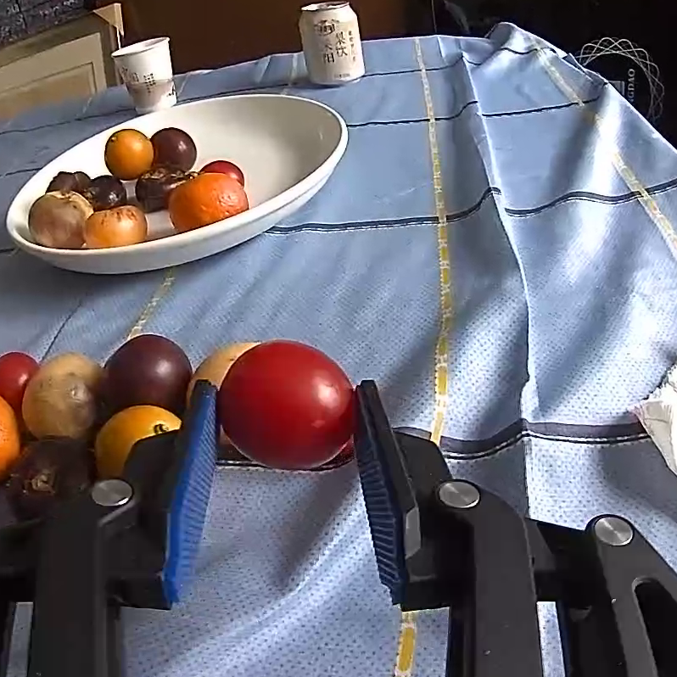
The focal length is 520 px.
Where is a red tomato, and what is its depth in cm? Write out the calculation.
Pixel: (286, 403)
Opposite edges: (285, 341), (285, 468)
Size in the image = 468 − 341 = 127 px
Physical size ≈ 3.0 cm
Depth = focal length × physical size ÷ size in the image = 520 × 3.0 ÷ 127 = 12.3 cm
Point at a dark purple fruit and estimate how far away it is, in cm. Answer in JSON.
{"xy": [149, 372], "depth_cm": 19.9}
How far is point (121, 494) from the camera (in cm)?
8.0
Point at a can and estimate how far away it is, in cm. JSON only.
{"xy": [328, 27], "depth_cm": 51.8}
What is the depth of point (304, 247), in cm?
30.8
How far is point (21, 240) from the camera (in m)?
0.301
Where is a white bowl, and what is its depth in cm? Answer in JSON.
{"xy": [286, 142], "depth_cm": 41.6}
